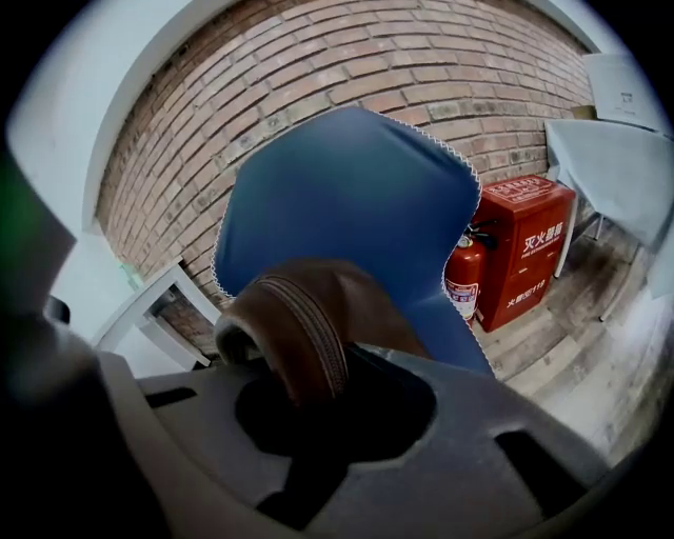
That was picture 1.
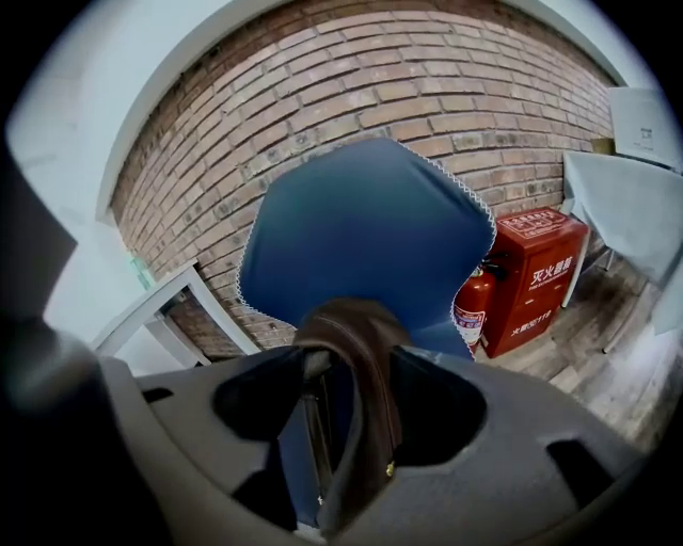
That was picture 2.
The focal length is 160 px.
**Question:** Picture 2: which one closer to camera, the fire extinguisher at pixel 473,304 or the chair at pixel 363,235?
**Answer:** The chair

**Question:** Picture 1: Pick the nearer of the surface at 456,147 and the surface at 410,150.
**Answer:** The surface at 410,150

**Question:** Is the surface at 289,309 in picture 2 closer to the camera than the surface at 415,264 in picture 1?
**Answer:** No

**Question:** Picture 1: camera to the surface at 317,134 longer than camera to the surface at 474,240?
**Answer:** No

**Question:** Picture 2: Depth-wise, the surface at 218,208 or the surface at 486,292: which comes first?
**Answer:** The surface at 486,292

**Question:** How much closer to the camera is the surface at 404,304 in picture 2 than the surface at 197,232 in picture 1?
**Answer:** 17.7 centimeters

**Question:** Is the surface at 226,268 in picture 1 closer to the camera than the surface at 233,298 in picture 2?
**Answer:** Yes

